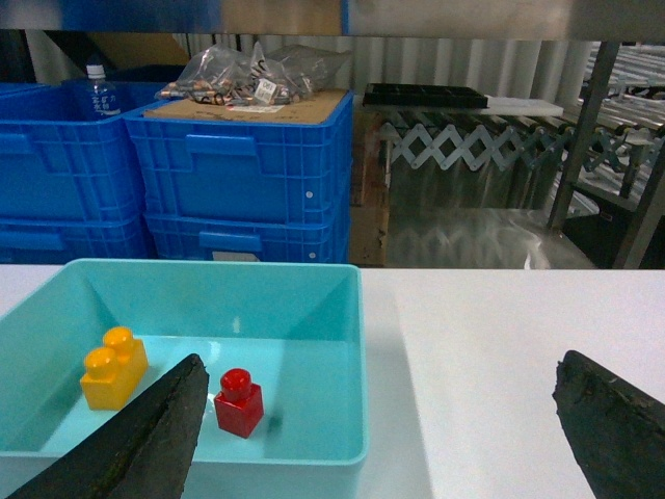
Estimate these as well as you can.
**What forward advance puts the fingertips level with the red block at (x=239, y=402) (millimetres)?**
167

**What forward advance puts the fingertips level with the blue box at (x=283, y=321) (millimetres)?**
296

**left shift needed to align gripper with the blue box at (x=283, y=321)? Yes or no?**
Yes.

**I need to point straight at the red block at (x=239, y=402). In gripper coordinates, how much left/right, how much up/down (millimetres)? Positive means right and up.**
[-95, -212]

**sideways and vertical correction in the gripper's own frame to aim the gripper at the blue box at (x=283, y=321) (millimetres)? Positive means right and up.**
[-76, -228]

